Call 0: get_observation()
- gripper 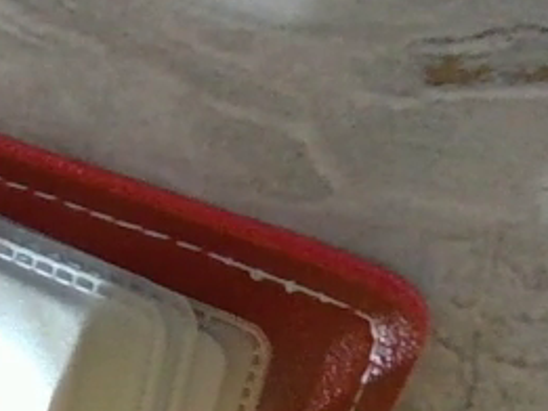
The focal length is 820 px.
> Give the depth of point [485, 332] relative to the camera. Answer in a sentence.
From where the picture was taken, point [485, 332] is about 7.8cm away.
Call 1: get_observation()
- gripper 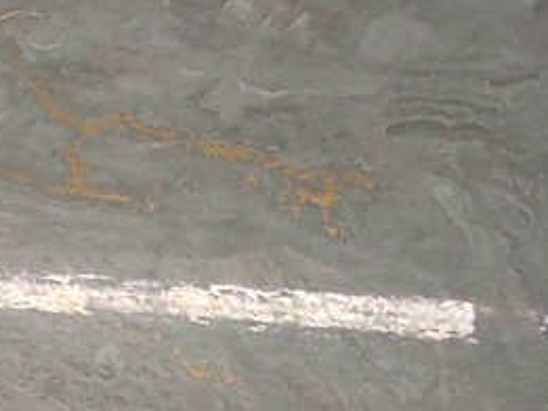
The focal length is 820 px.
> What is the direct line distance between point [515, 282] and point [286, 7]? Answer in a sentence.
distance from point [515, 282] to point [286, 7] is roughly 6.6cm
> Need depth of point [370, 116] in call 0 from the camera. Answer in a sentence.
The picture puts point [370, 116] in call 0 at a depth of 7.0cm.
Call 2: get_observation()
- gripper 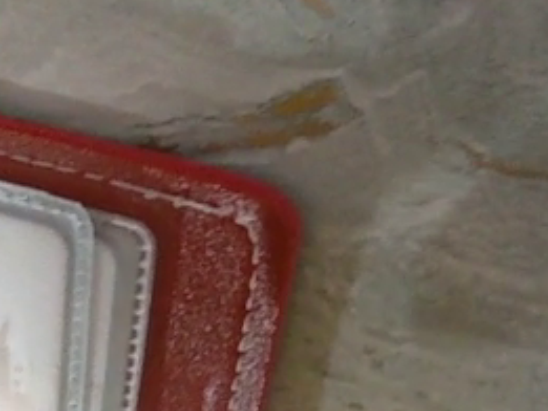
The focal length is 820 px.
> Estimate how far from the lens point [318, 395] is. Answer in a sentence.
The camera is separated from point [318, 395] by 9.9cm.
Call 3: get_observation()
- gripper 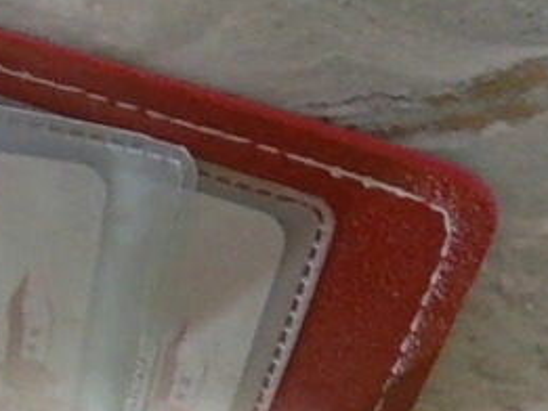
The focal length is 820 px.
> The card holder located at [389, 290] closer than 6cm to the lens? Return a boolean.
false
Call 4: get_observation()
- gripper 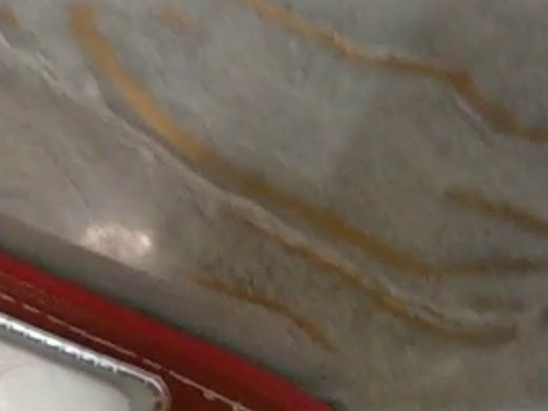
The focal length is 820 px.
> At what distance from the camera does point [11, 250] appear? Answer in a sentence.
The camera sees point [11, 250] at a depth of 9.2cm.
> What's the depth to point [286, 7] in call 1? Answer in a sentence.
By my estimate, point [286, 7] in call 1 is 14.9cm from the camera.
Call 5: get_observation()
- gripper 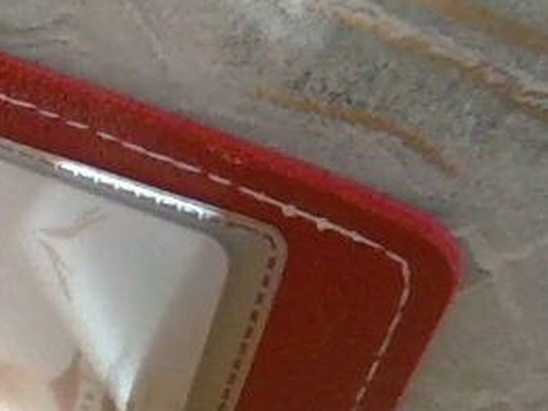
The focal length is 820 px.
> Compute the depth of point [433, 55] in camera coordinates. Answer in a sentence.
The camera sees point [433, 55] at a depth of 7.0cm.
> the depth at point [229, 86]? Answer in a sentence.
Measured from the camera, point [229, 86] is 7.6cm away.
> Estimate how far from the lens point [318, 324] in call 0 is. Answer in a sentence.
Point [318, 324] in call 0 appears at a camera distance of 7.9cm.
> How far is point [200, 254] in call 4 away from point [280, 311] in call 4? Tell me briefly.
Straight-line distance, point [200, 254] in call 4 to point [280, 311] in call 4: 1.0cm.
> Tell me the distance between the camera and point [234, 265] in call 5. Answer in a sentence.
By my estimate, point [234, 265] in call 5 is 8.0cm from the camera.
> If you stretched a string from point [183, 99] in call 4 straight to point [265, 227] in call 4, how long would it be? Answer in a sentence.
Between point [183, 99] in call 4 and point [265, 227] in call 4, the distance is 1.5cm.
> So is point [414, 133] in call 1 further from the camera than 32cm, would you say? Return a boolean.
false
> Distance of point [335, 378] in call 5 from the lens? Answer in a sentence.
By my estimate, point [335, 378] in call 5 is 8.2cm from the camera.
